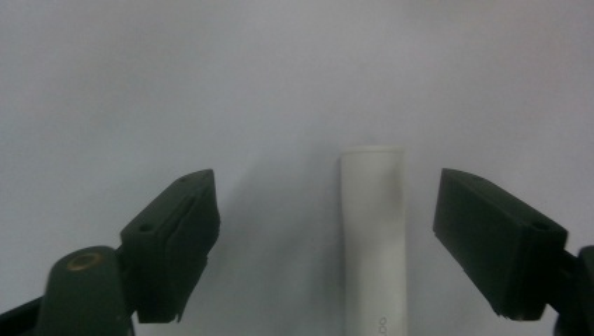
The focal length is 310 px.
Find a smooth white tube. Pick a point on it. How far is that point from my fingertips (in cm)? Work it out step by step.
Where the fingertips would meet: pixel (323, 188), depth ≈ 11.4 cm
Smooth white tube: pixel (371, 164), depth ≈ 12.0 cm
Forward = object depth − fingertip depth = 12.0 − 11.4 = 0.6 cm
Right of the fingertips ≈ 2.0 cm
Down from the fingertips ≈ -0.9 cm
Distance = √(forward² + right² + down²) = √(0.6² + 2.0² + (-0.9)²) = 2.3 cm
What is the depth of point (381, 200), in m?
0.122
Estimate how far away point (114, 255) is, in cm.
6.2
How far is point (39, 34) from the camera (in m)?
0.127
